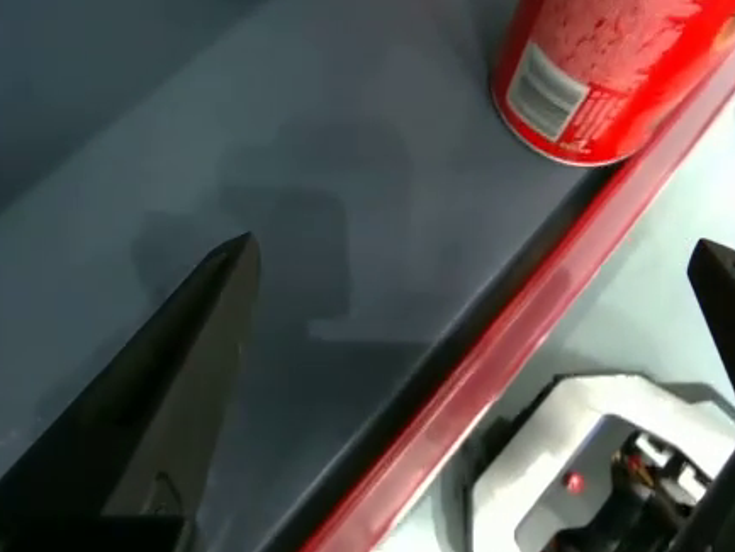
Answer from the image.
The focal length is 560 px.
Query: Which is closer to the camera if you compare pixel (561,476) and pixel (104,267)? Return JSON.
Result: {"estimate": "pixel (104,267)"}
Query: Find the distance between pixel (433,55) and the camera. Report lengths in centimeters. Return JSON.
Result: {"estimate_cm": 21.5}
Query: If I'm looking through this camera, how far away is pixel (128,309) (centimeters)? Return JSON.
Result: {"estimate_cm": 18.9}
Query: Which one is closer up, pixel (403,490) or pixel (230,12)? Return JSON.
Result: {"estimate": "pixel (403,490)"}
Query: From the camera, how far is pixel (39,185) (centimeters)? Return JSON.
Result: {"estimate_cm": 20.2}
